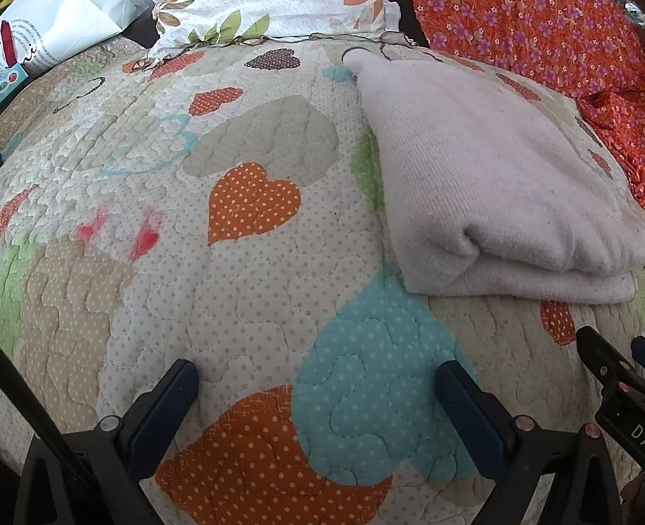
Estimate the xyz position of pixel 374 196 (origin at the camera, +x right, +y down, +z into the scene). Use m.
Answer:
(0.029, -0.037, 0.154)

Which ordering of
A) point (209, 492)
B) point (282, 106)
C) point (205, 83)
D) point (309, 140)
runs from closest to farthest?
point (209, 492)
point (309, 140)
point (282, 106)
point (205, 83)

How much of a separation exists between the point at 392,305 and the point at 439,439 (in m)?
0.061

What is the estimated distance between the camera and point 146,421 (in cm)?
6.1

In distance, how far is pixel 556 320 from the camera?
0.114 m

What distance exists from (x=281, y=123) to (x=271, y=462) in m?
0.218

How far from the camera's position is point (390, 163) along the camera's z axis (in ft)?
0.382

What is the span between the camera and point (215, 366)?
0.102 meters

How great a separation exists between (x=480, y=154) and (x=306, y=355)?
4.34 inches

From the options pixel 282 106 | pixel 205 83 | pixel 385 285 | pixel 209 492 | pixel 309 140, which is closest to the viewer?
pixel 209 492

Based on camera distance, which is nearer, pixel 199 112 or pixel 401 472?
pixel 401 472

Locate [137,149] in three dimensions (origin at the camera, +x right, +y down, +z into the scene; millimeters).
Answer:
(-159, -101, 191)

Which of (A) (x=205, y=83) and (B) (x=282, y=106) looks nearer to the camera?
(B) (x=282, y=106)

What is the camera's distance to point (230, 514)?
71 mm

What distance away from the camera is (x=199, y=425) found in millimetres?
89

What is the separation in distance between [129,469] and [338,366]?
0.273 ft

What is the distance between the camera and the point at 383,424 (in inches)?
3.62

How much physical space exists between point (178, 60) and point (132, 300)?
399 mm

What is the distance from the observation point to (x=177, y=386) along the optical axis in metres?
0.083

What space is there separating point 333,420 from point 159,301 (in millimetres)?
93

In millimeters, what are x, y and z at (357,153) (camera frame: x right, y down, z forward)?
(24, -73, 177)

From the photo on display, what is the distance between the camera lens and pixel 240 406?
94mm

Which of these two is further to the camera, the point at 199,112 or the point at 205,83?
the point at 205,83
